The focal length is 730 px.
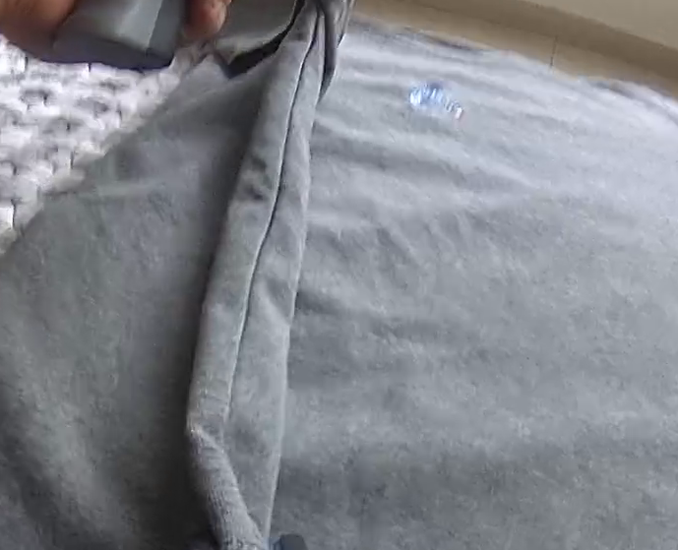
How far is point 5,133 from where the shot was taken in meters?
0.315

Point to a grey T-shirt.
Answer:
(592, 349)

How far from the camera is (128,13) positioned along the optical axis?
0.714 ft

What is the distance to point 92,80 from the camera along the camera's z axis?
14.65 inches

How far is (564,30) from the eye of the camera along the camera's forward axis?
6.816 ft

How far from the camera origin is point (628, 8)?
6.549 feet

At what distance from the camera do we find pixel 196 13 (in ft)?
0.790

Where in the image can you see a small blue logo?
(435,98)
